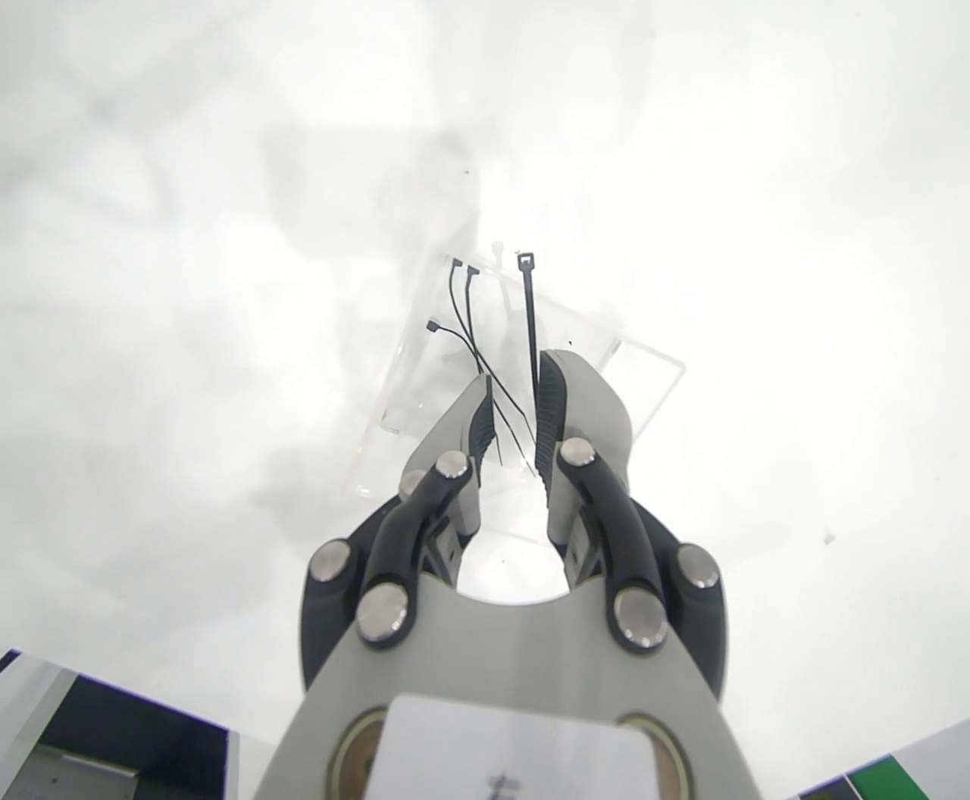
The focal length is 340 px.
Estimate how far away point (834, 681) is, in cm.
31.6
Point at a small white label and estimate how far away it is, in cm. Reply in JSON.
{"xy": [439, 748], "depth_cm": 4.3}
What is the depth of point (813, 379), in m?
0.185
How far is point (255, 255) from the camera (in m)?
0.128
